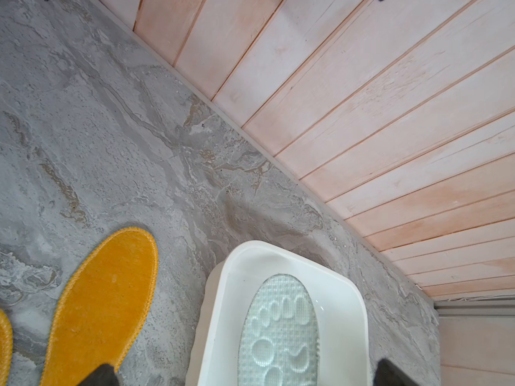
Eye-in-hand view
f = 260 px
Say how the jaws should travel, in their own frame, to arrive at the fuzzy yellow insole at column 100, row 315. 5.4 inches left, 3.6 inches down, 4.8 inches forward.
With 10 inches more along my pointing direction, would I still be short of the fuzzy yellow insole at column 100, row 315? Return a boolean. False
